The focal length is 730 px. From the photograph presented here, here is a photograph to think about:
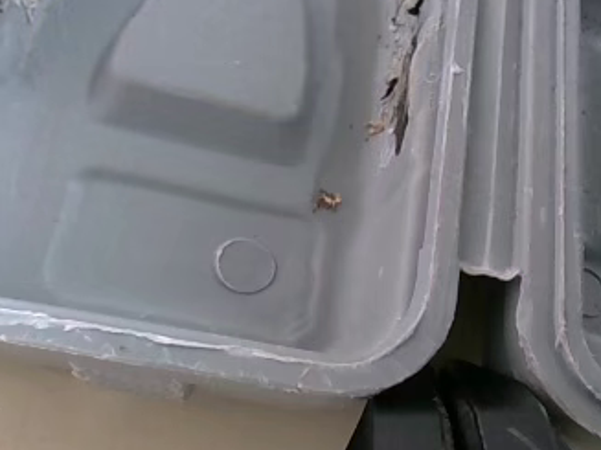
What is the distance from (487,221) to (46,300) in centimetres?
5.7

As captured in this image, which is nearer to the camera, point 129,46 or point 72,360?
point 72,360

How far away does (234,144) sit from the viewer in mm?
108

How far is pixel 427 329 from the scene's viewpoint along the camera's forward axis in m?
0.075

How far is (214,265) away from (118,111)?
0.026 meters

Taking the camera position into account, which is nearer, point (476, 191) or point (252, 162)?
point (476, 191)

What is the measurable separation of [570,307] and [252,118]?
53 mm

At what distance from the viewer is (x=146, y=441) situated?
98 mm

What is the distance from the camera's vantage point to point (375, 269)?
0.091m

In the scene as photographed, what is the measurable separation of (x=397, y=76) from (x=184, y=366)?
0.056 meters

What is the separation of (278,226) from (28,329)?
0.039 m

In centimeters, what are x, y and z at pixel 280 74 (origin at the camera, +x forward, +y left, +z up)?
(11.1, 0.3, 2.2)

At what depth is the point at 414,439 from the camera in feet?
0.229

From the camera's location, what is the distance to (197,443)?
0.097 metres

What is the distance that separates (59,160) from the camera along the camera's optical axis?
0.105 meters

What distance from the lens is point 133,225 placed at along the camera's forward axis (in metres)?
0.102

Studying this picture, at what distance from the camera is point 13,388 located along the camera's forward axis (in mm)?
100

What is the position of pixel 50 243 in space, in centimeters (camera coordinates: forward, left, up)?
(10.0, 3.3, -0.3)

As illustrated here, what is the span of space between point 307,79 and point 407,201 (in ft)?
0.106

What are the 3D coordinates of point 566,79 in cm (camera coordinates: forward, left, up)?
(9.4, -3.5, 1.9)

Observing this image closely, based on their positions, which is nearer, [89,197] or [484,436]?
[484,436]
